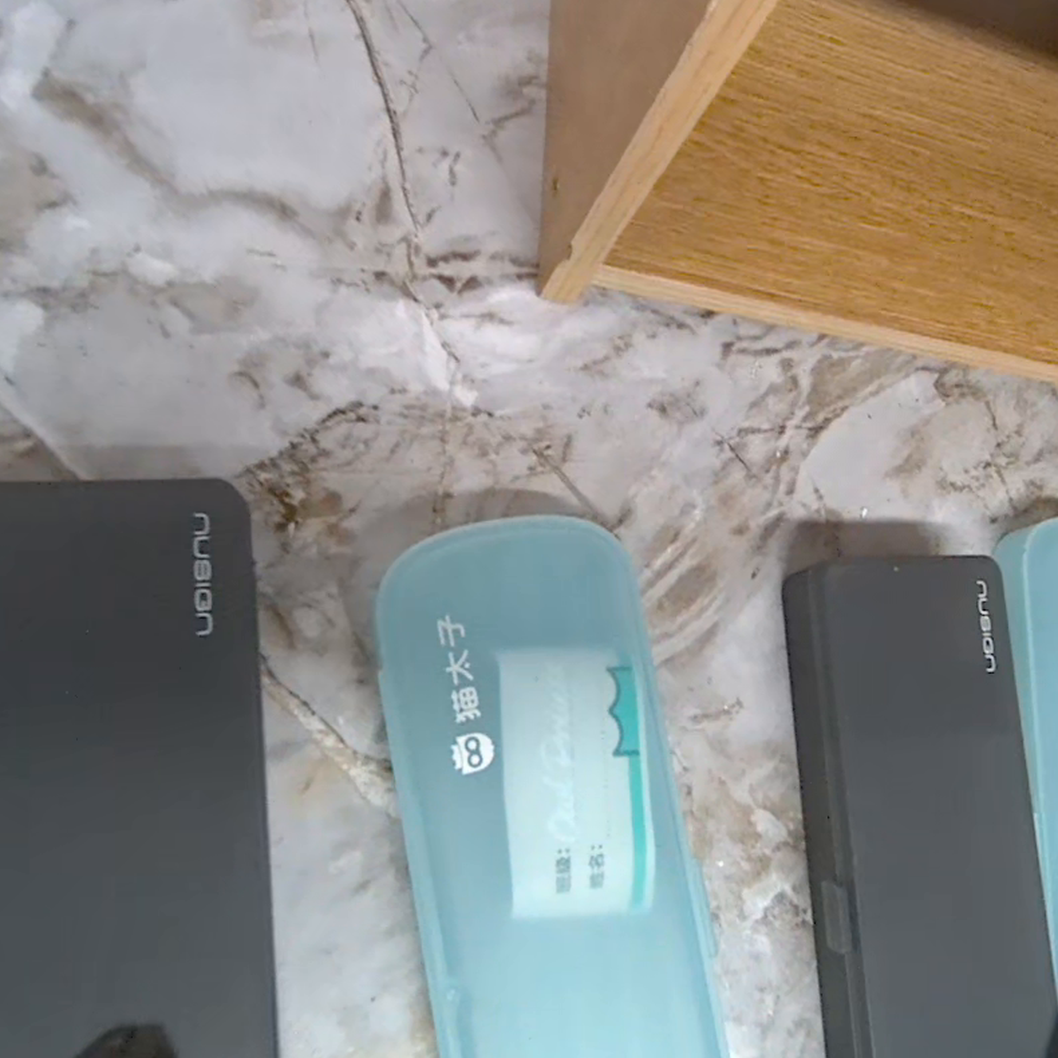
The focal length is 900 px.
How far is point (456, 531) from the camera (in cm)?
24.1
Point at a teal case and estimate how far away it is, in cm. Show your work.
Pixel: (563, 910)
Opposite edges: (423, 957), (706, 909)
Size in pixels = √((706 - 423)² + (957 - 909)²) = 287 px
Actual size ≈ 7.6 cm
Depth = focal length · actual size / size in pixels = 900 · 7.6 / 287 = 23.8 cm
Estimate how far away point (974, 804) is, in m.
0.272
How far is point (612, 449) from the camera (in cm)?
27.9
